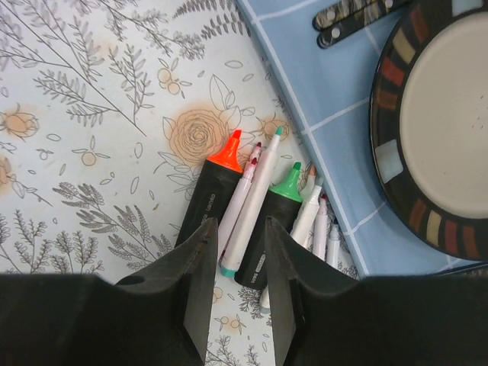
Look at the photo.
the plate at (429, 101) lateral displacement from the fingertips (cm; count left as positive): -14.4
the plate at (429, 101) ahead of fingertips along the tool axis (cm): 11.7
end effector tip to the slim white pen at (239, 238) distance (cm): 6.1
